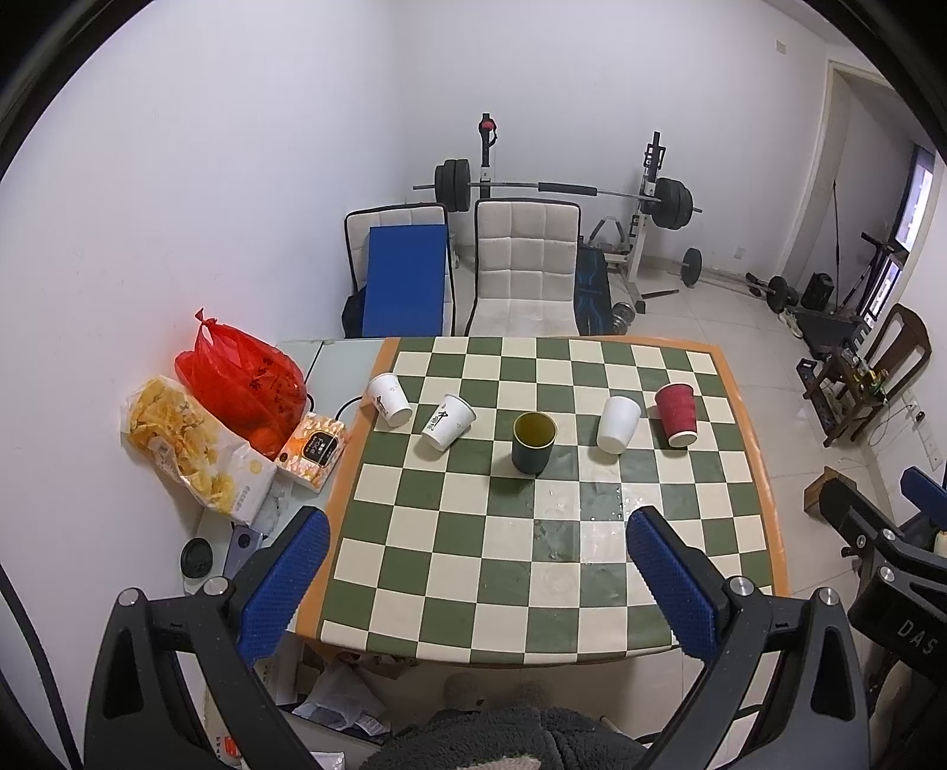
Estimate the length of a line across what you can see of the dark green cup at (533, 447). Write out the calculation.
Actual span ≈ 11.0 cm
Edge pixels: (531, 474), (536, 411)
Span in pixels = √((536 − 531)² + (474 − 411)²) = 63 px
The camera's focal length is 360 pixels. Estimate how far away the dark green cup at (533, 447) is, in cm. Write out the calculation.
Distance = focal length × actual span / span in pixels = 360 × 11.0 / 63 = 62.9 cm
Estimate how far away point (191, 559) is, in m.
0.503
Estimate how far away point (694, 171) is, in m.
1.751
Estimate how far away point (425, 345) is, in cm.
85.5
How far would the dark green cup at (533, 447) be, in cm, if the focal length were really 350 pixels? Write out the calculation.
Distance = focal length × actual span / span in pixels = 350 × 11.0 / 63 = 61.1 cm
